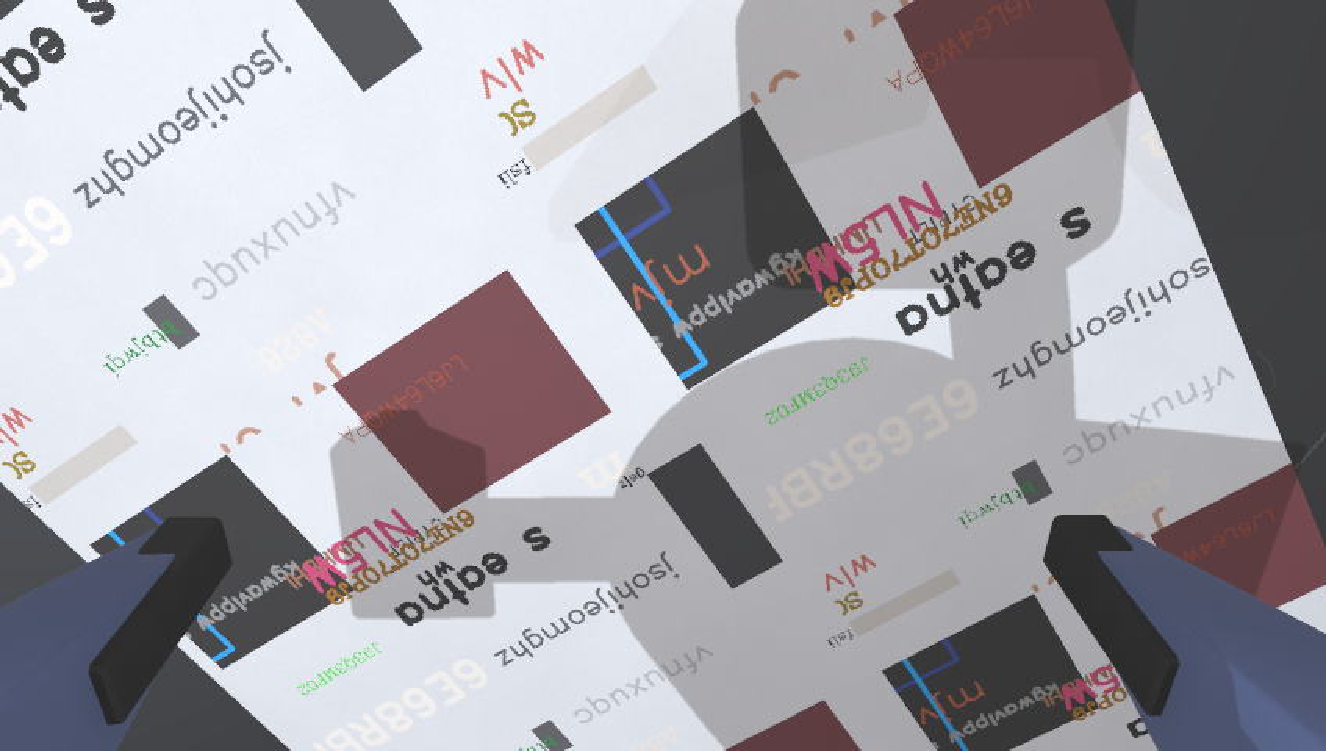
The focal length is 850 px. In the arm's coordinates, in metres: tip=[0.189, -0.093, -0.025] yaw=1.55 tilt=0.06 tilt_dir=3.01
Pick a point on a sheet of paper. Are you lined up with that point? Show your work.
Sheet of paper: at (627, 360)
Spot straight below the gripper: (640, 372)
Gap right in the picture: about -0.003 m
Gap up in the picture: about 0.003 m
Picture right, in the arm's axes = (cos(yaw), sin(yaw)) = (cos(1.55), sin(1.55)) = (0.021, 1.000)
Picture up, in the arm's axes = (-sin(yaw), cos(yaw)) = (-1.000, 0.021)
Move = gap right * picture right + gap up * picture up = -0.003 * (0.021, 1.000) + 0.003 * (-1.000, 0.021) = (-0.003, -0.003) m
Goal = tip + move = (0.189, -0.093) + (-0.003, -0.003) = (0.186, -0.096) m
Length of the move = sqrt((-0.003)^2 + (-0.003)^2) = 0.004 m
Lined up (within 0.02 m)? 0.004 < 0.02, so yes
